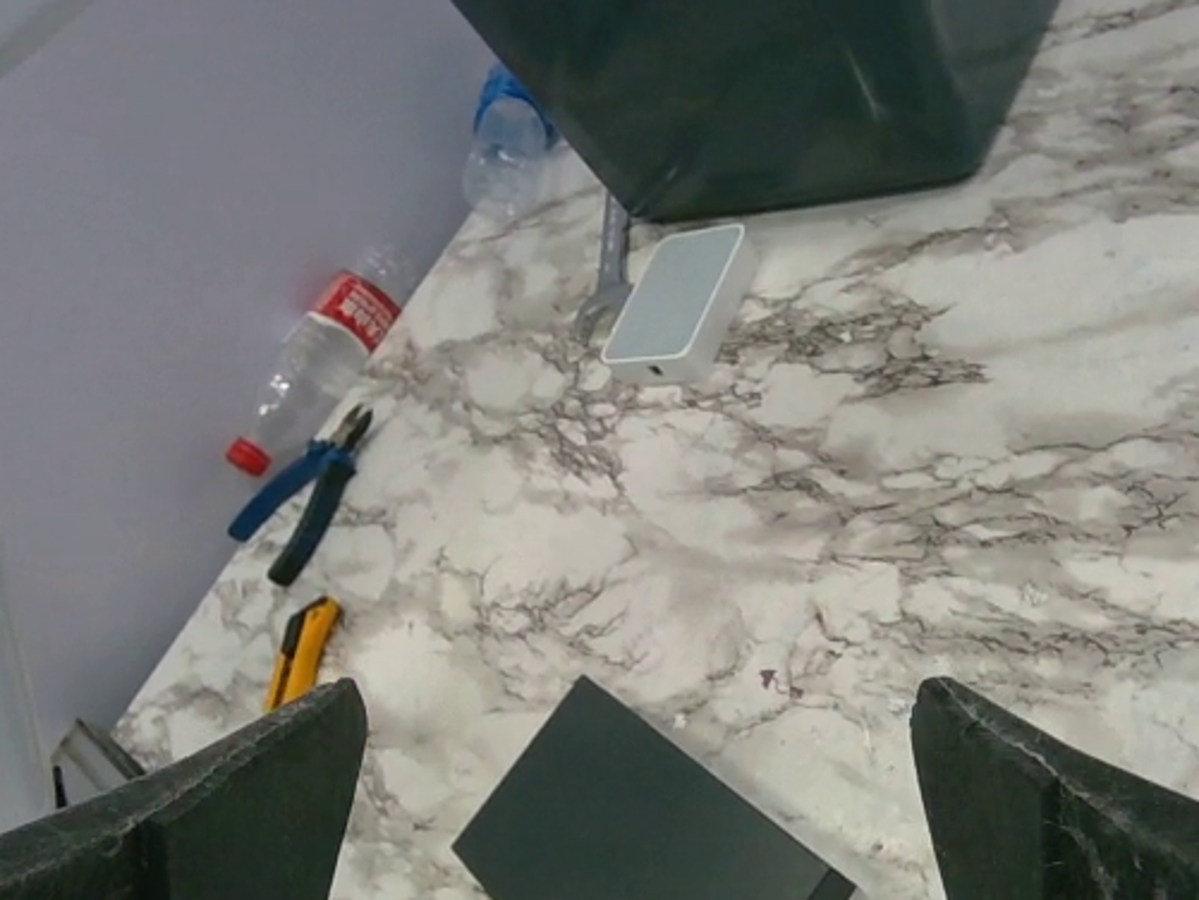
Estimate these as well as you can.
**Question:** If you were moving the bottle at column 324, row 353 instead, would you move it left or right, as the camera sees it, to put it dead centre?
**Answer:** Right.

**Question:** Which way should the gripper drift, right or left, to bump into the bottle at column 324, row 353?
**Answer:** Left.

